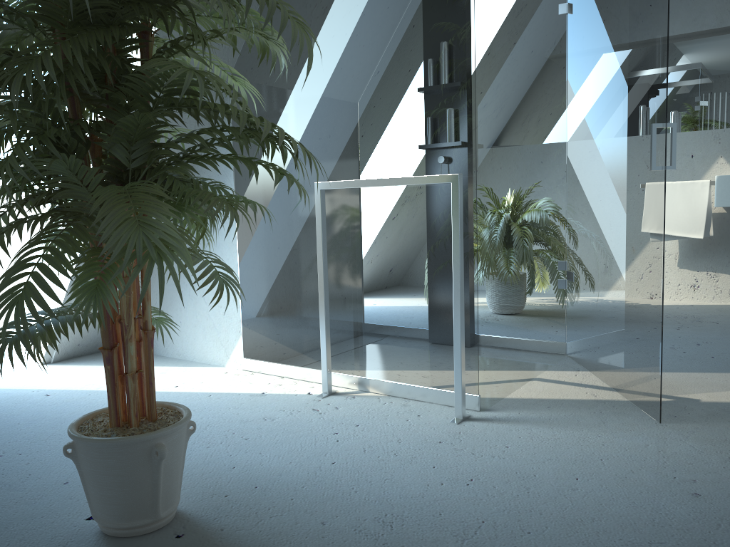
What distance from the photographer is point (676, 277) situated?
4662mm

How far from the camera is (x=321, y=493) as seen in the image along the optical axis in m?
1.69

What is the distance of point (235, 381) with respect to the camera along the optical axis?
9.28 feet

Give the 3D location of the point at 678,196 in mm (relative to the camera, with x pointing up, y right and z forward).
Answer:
(540, 2188, 4415)

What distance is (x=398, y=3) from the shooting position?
2.34 m

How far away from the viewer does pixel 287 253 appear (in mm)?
2783

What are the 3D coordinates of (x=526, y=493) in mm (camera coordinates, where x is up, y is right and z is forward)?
(-577, 423, 1657)

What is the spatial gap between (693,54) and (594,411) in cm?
344

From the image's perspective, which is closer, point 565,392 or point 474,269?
point 474,269

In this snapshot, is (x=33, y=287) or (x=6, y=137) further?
(x=6, y=137)

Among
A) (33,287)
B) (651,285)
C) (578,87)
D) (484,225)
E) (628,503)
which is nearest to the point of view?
(33,287)

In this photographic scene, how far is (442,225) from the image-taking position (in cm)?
233

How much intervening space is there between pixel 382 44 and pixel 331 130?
39 centimetres

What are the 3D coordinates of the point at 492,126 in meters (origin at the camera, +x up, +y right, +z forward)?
(0.75, 0.65, 3.23)

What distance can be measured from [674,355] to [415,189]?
64.2 inches

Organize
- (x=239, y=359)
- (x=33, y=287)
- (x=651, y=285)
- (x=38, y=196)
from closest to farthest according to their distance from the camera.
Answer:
1. (x=33, y=287)
2. (x=38, y=196)
3. (x=651, y=285)
4. (x=239, y=359)

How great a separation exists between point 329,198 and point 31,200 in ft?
4.31

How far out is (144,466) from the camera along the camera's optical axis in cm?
145

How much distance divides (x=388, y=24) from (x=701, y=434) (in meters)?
1.79

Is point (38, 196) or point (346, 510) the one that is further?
point (346, 510)

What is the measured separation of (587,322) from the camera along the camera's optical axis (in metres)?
2.81

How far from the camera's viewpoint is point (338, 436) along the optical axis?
6.93 feet

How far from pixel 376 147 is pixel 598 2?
1101mm
